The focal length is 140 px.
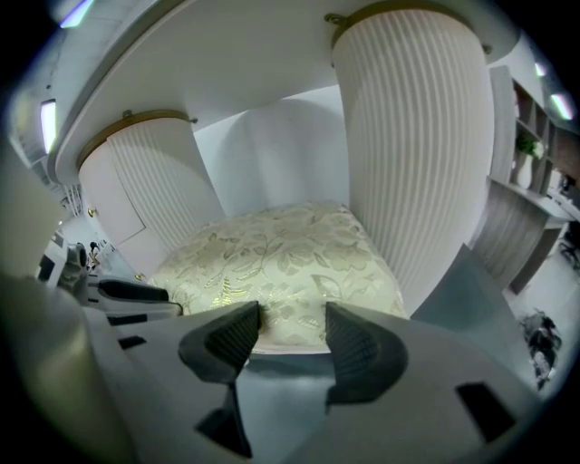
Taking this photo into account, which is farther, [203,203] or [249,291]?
[203,203]

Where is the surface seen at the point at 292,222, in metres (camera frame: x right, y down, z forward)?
(0.001, -0.014, 0.168)

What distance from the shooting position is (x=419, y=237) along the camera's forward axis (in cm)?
16.9

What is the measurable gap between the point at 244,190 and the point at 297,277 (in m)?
0.65

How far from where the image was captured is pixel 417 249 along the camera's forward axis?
179 millimetres

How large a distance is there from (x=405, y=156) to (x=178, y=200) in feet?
1.48

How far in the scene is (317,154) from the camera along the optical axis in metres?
0.52

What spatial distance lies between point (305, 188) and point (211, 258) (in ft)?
1.79

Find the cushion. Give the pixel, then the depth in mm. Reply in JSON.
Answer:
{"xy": [282, 258], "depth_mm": 132}

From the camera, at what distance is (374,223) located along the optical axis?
0.23 meters

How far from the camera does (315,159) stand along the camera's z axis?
0.53 meters

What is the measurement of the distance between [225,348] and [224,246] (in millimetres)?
116

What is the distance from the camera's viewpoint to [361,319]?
7.1 centimetres

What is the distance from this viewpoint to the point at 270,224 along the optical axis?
0.17 m

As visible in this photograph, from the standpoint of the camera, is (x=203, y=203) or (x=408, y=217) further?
(x=203, y=203)

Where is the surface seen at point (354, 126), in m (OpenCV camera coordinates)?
(0.106, -0.180, 0.182)

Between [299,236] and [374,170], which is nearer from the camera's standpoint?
[299,236]

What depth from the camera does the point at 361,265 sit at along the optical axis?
11.8cm
